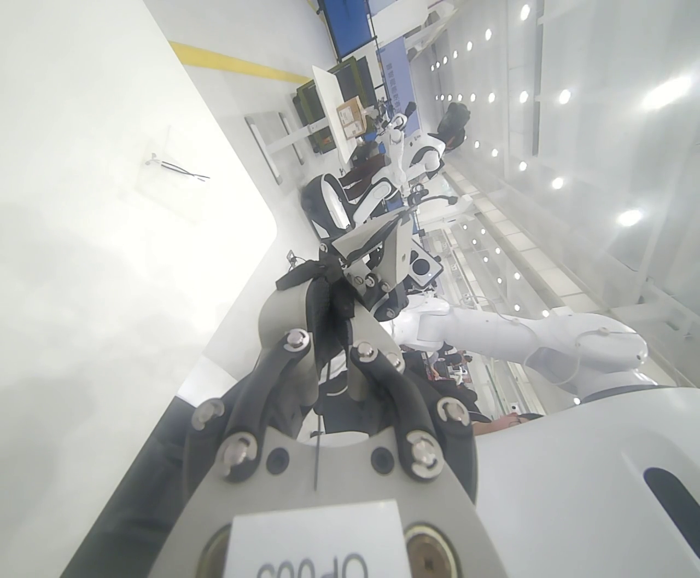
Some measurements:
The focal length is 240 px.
lens-to-spot at pixel x=433, y=45 distance (cm): 555.8
lens-to-spot at pixel x=480, y=143 distance (cm): 564.2
lens-to-spot at pixel x=174, y=293 distance (cm): 32.4
